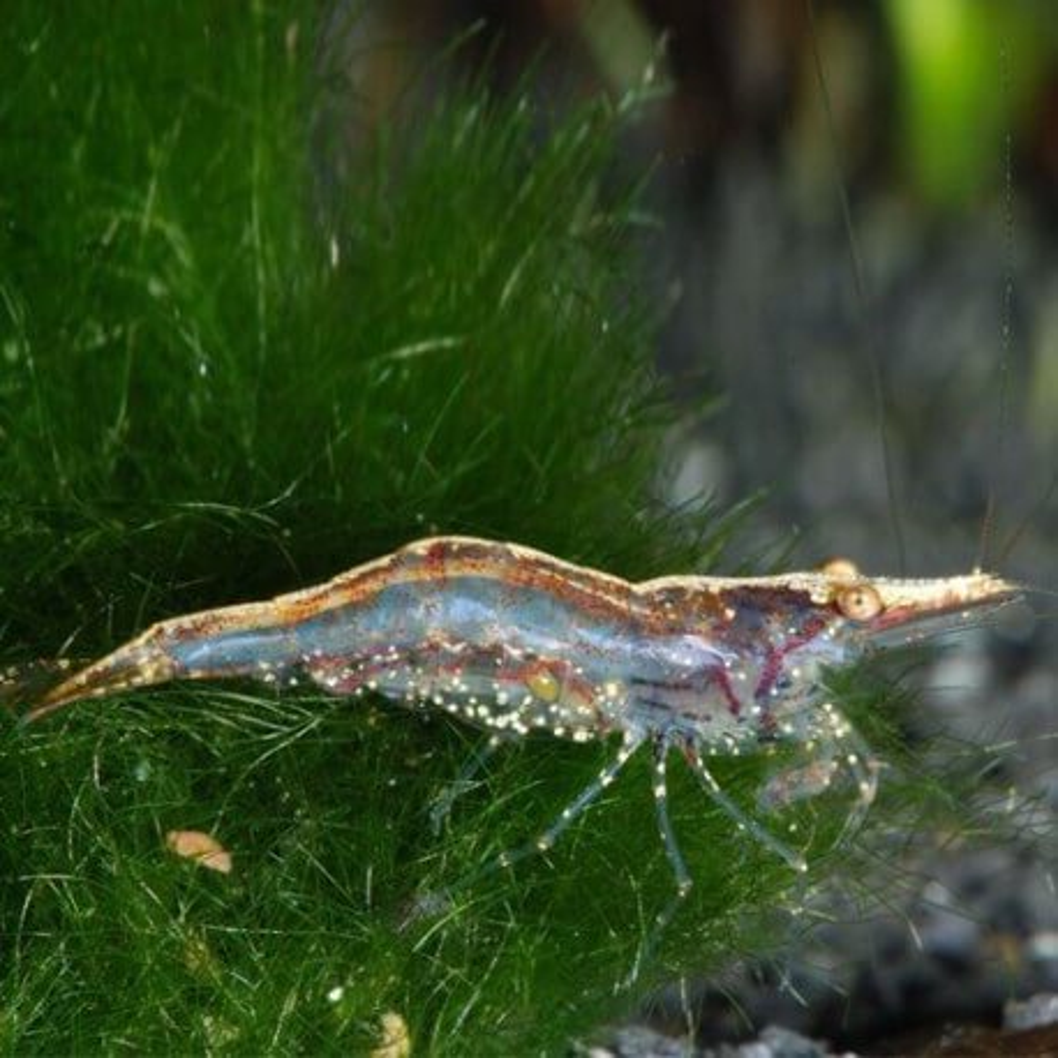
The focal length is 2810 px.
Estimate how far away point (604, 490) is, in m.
0.090
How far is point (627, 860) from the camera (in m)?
0.080
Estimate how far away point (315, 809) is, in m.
0.079
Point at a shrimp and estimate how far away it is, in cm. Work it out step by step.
Location: (576, 661)
Endpoints: (70, 675), (1012, 599)
Span in the image = sqrt((1012 - 70)**2 + (675 - 599)**2) = 945 px
Real span ~ 2.5 cm
Distance = focal length * real span / span in the image = 2810 * 2.5 / 945 = 7.4 cm
